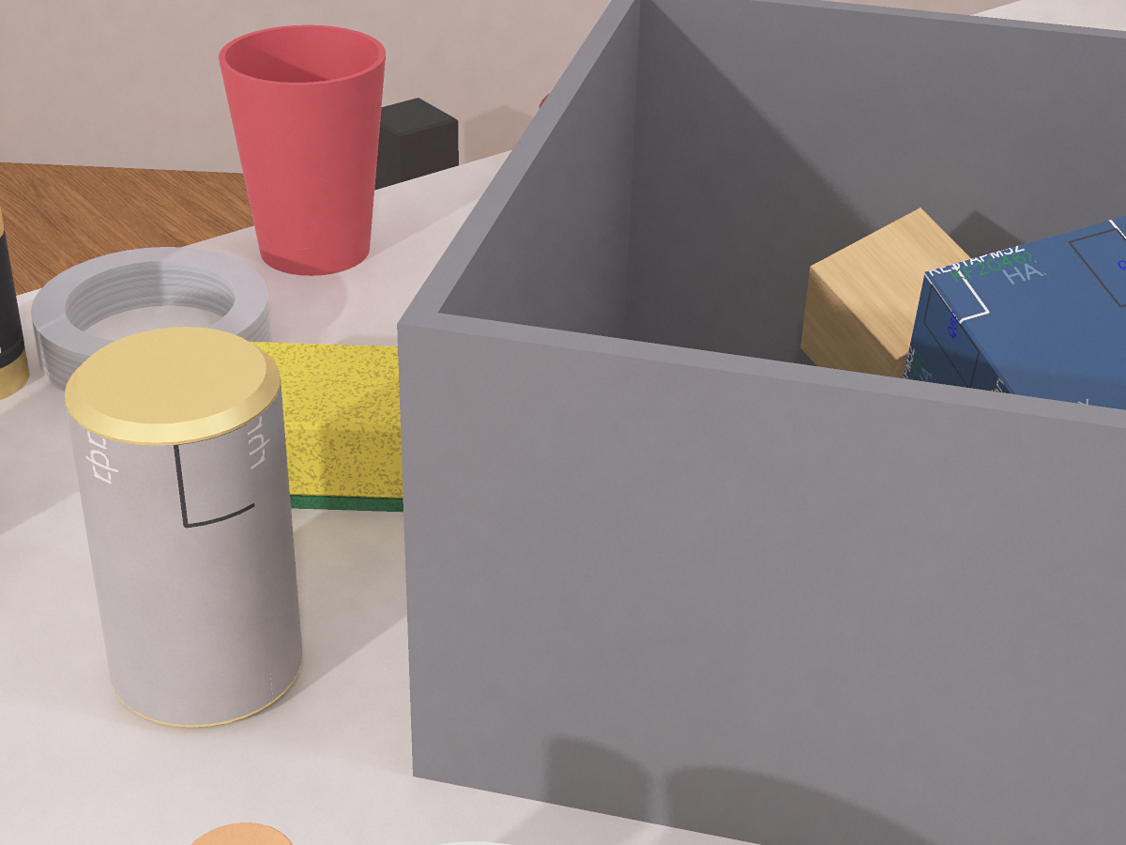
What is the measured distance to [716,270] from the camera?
75.4 cm

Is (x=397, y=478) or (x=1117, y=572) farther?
(x=397, y=478)

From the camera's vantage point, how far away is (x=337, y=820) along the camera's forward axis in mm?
533

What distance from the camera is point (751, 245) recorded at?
0.743 m

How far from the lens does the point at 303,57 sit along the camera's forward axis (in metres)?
0.839

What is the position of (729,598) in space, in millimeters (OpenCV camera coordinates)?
(47, 50, 480)

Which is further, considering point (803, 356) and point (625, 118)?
point (803, 356)

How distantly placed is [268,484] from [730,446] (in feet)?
0.520

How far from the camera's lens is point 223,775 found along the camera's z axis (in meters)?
0.548

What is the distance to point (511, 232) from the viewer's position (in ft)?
1.752

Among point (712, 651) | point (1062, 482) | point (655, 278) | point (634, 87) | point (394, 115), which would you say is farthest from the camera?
point (394, 115)

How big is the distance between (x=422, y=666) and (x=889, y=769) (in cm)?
14.5

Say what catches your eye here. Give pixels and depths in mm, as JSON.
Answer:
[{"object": "can", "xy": [189, 522], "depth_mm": 516}]

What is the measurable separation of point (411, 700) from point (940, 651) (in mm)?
167

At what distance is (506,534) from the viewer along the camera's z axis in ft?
1.597

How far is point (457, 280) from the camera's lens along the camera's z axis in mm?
479

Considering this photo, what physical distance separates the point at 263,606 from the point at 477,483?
4.29 inches

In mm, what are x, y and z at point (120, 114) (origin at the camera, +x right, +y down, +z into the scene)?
(-811, -565, 3084)
